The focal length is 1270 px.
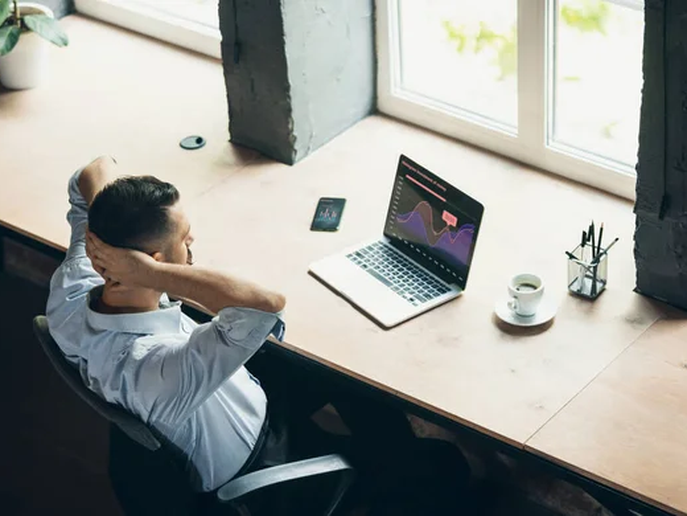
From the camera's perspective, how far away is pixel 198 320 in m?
3.38

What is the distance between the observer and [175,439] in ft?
9.25

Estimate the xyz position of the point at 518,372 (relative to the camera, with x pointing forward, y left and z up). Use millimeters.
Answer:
(2976, -409, -267)

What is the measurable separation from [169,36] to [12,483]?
1730 millimetres

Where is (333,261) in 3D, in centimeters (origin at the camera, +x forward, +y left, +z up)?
(338, 3, -1)

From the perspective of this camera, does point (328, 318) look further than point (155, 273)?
Yes

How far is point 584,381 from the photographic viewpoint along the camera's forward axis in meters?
2.93

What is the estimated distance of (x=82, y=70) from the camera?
452 cm

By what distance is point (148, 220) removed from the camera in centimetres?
269

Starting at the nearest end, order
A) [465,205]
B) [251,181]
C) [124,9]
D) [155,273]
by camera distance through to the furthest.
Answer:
[155,273], [465,205], [251,181], [124,9]

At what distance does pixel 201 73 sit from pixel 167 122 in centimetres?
37

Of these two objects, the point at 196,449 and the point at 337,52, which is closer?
the point at 196,449

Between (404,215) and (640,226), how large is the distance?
62 cm

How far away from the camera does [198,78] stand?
4415mm

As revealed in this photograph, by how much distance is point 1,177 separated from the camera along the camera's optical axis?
3.89 metres

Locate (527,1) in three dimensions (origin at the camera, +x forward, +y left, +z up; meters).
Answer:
(3.52, -0.51, 0.71)

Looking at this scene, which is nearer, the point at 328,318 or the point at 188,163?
the point at 328,318

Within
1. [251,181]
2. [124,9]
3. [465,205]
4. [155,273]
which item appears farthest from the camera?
[124,9]

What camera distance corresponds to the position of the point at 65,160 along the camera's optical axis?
3.98 m

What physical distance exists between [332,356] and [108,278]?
621 millimetres

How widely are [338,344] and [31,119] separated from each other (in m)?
1.67

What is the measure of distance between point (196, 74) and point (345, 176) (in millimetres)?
914

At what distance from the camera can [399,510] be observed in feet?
10.0
